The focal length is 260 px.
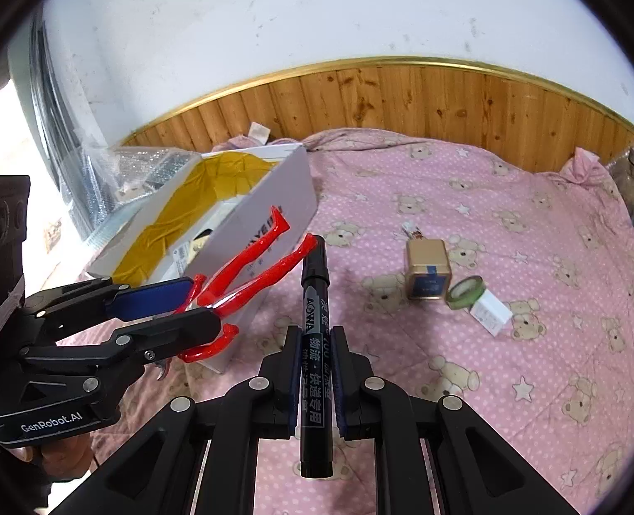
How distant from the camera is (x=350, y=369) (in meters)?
0.09

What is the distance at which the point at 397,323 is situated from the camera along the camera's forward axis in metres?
0.26

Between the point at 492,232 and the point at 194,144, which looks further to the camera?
the point at 194,144

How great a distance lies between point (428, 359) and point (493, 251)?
0.618 ft

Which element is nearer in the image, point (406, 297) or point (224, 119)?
point (406, 297)

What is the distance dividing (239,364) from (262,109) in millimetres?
614

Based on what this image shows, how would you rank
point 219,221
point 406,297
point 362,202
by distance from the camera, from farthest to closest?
point 219,221 → point 362,202 → point 406,297

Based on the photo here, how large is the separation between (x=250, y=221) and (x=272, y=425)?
235mm

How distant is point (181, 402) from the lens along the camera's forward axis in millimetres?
63

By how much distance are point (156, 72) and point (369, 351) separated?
993mm

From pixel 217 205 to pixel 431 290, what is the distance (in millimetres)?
436

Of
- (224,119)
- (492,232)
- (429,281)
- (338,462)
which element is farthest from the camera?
(224,119)

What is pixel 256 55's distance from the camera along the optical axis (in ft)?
1.56

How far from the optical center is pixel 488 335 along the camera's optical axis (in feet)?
0.72

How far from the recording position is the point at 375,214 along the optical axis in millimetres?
399

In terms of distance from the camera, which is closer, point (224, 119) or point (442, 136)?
point (442, 136)

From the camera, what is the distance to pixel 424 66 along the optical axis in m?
0.38

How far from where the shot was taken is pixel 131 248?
1.085 feet

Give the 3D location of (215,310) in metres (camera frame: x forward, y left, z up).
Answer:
(0.119, 0.050, -0.026)

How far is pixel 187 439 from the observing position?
0.170 ft

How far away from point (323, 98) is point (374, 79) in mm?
129

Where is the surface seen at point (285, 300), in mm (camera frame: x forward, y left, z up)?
(313, 39, -53)

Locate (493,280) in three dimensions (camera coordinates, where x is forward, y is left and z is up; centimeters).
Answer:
(26.4, -22.0, -2.7)
